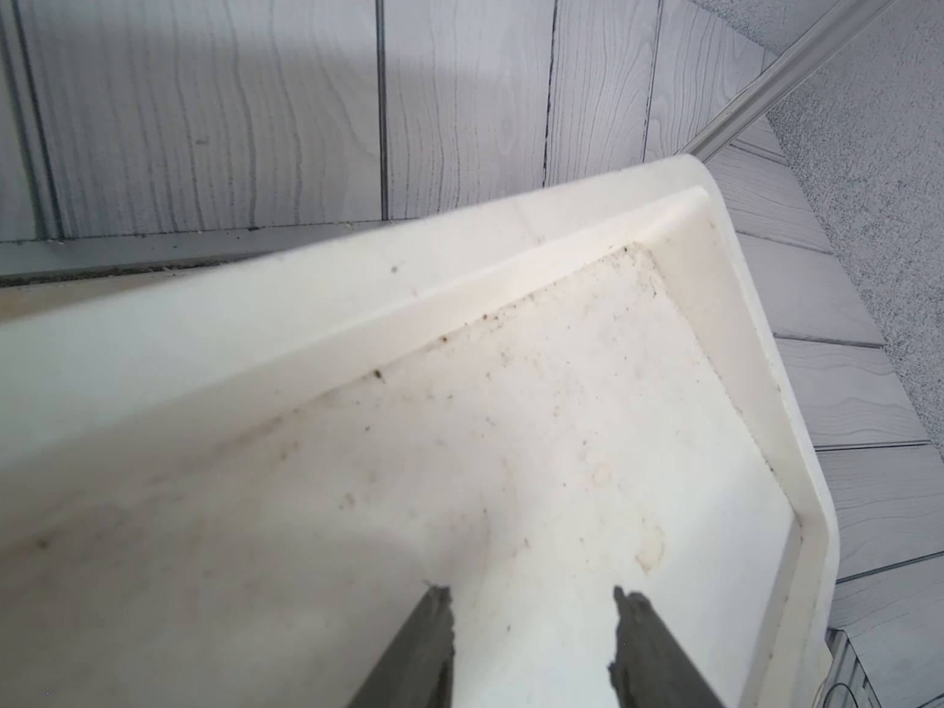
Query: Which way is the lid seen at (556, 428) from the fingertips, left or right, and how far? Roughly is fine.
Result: Right by 12 mm.
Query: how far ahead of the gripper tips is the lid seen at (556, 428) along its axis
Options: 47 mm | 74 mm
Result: 47 mm
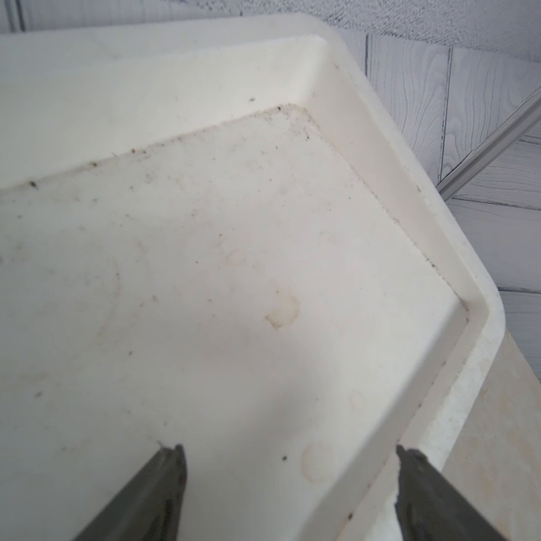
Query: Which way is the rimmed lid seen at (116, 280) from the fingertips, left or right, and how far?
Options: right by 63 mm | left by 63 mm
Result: left by 63 mm
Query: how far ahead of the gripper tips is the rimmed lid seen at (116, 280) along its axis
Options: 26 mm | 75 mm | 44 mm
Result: 44 mm
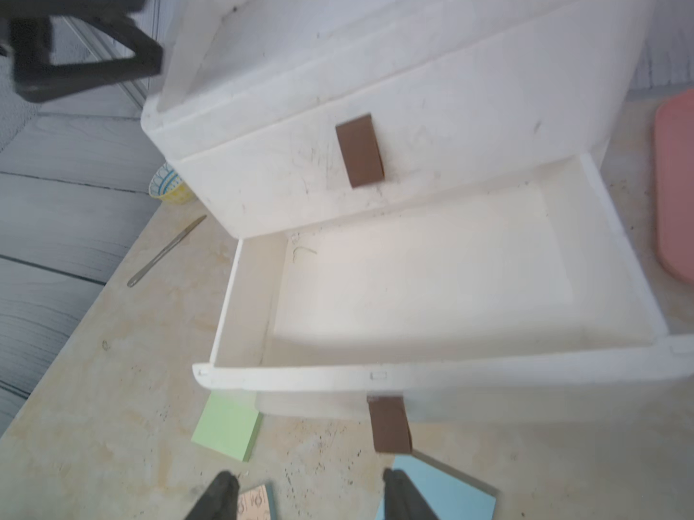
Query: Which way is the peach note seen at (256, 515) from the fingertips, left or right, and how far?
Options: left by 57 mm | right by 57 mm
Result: left by 57 mm
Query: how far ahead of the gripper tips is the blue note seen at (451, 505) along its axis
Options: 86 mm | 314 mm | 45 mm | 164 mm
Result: 86 mm
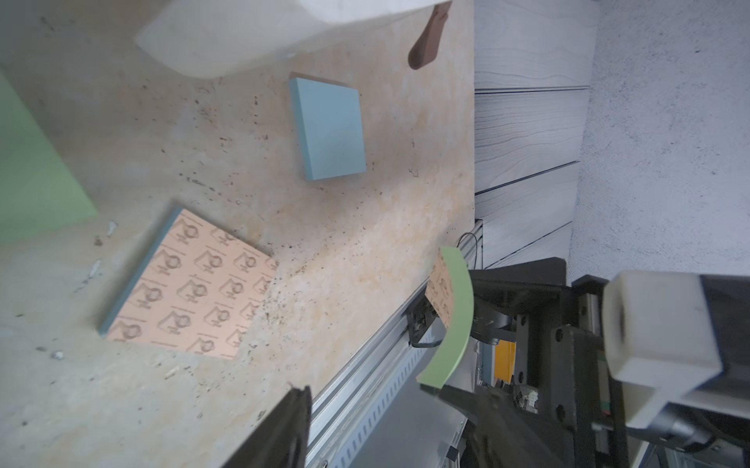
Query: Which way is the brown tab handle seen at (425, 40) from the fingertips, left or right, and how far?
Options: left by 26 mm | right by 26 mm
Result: right by 26 mm
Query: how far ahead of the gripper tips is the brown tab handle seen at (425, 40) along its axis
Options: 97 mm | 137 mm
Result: 137 mm
